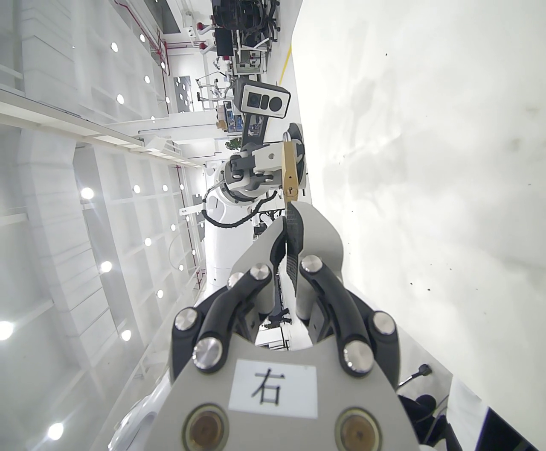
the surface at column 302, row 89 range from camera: 48.9 centimeters
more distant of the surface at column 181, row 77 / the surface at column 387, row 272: the surface at column 181, row 77
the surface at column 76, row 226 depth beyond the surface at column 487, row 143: 281.9 centimeters
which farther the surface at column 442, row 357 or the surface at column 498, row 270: the surface at column 442, row 357
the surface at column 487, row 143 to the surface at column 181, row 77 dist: 699.4 centimeters
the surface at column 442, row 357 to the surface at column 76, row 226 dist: 420.9 centimeters
